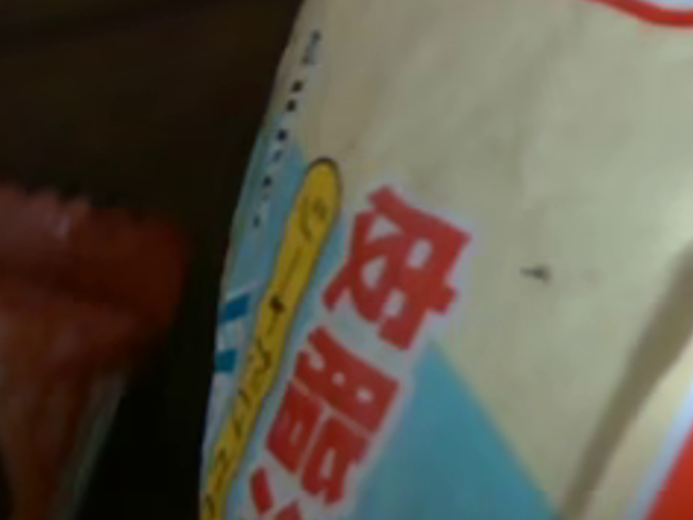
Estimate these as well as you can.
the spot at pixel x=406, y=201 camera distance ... 6.5 cm
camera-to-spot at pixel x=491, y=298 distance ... 6.1 cm
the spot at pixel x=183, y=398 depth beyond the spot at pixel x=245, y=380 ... 4.0 cm
